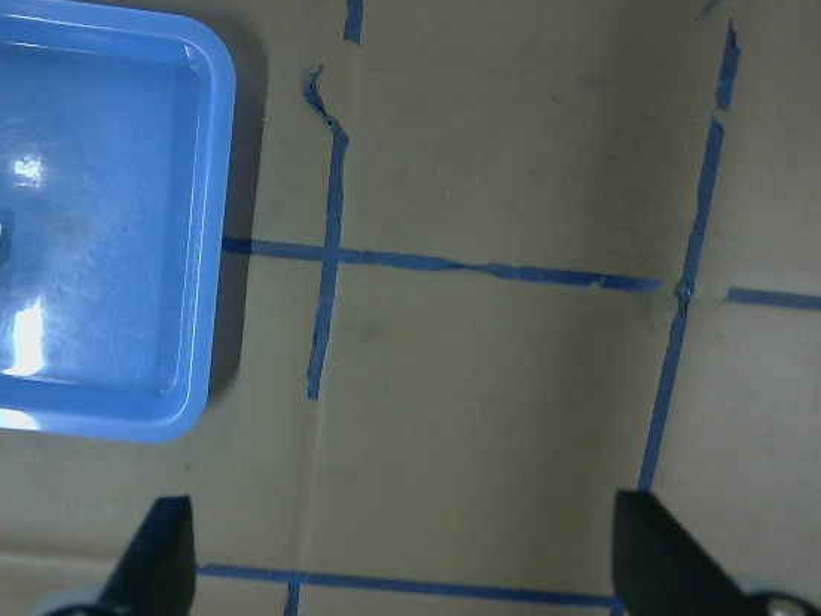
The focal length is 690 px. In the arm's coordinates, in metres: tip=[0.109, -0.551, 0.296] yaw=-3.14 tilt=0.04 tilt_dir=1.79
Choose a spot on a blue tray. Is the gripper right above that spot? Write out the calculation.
Blue tray: at (69, 124)
Going straight down, the gripper lands at: (364, 287)
Error right in the image: about -0.183 m
Error up in the image: about 0.108 m
Image right, in the arm's axes = (cos(yaw), sin(yaw)) = (cos(-3.14), sin(-3.14)) = (-1.000, -0.002)
Image up, in the arm's axes = (-sin(yaw), cos(yaw)) = (0.002, -1.000)
Move = error right * image right + error up * image up = -0.183 * (-1.000, -0.002) + 0.108 * (0.002, -1.000) = (0.183, -0.108) m
Goal = tip + move = (0.109, -0.551) + (0.183, -0.108) = (0.292, -0.659) m
Distance to move = sqrt(0.183^2 + (-0.108)^2) = 0.212 m
Lined up (within 0.02 m)? 0.212 >= 0.02, so no
